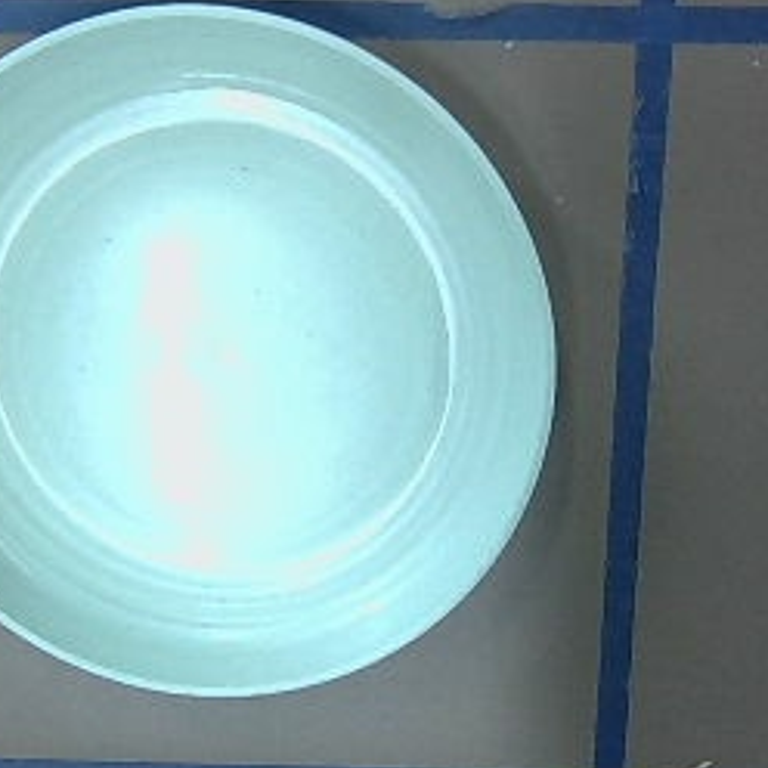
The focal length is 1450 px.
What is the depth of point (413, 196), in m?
0.404
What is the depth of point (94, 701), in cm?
46.4
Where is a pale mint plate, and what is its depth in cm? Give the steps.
Position in the image: (209, 360)
Edges: (204, 7), (204, 692)
Size in the image = 692 - 7 = 685 px
Physical size ~ 19.5 cm
Depth = focal length * physical size / size in the image = 1450 * 19.5 / 685 = 41.3 cm
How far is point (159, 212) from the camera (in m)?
0.411
